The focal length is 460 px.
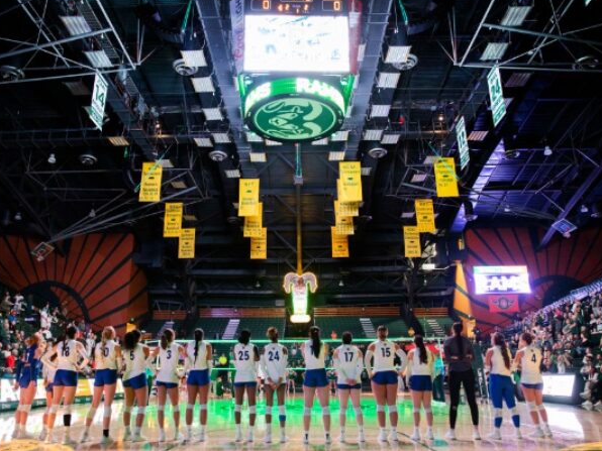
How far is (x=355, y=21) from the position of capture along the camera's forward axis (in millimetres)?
11241

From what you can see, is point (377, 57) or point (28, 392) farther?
point (377, 57)

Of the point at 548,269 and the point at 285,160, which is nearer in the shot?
the point at 285,160

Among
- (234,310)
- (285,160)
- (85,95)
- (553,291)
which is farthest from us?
(234,310)

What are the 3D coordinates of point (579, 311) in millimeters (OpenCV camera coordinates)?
(10617, 3279, 17719)

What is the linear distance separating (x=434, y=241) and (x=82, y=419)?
76.8 ft

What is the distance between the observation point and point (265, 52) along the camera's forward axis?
1049 centimetres

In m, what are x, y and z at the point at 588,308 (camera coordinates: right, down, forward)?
(10.85, 3.13, 17.54)

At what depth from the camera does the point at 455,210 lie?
2738 centimetres

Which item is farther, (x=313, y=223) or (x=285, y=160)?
(x=313, y=223)

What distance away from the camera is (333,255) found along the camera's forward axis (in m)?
23.3

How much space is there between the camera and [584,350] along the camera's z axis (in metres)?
15.6

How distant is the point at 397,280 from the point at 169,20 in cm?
2585

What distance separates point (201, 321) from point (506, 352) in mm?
28802

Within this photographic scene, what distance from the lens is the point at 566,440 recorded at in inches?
304

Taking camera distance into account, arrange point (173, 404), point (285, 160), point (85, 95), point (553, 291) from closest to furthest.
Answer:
point (173, 404), point (85, 95), point (285, 160), point (553, 291)

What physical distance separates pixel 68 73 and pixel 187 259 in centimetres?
1712

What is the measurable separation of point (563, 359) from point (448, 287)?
15.7m

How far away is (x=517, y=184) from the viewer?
2465 cm

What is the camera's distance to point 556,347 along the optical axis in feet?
58.5

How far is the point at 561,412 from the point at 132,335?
11665 millimetres

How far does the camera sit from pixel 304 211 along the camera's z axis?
88.7 ft

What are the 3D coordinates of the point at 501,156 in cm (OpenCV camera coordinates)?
(909, -311, 2101)
